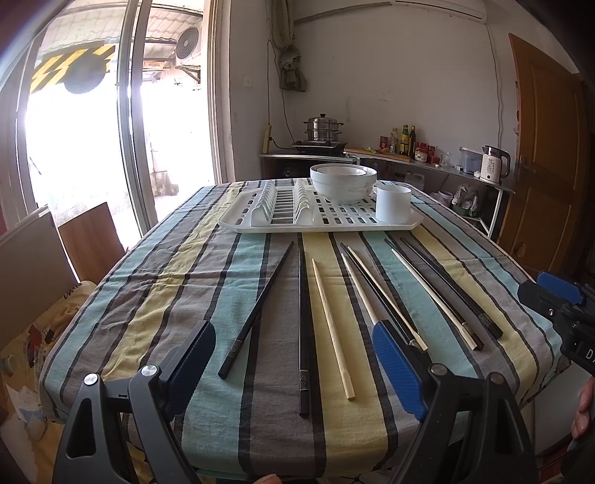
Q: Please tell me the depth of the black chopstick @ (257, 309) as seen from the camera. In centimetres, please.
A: 22.9
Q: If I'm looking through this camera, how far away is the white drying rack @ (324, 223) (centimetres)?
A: 40.4
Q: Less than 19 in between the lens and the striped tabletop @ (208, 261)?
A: Yes.
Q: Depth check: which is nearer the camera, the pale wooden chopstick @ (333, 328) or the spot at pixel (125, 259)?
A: pale wooden chopstick @ (333, 328)
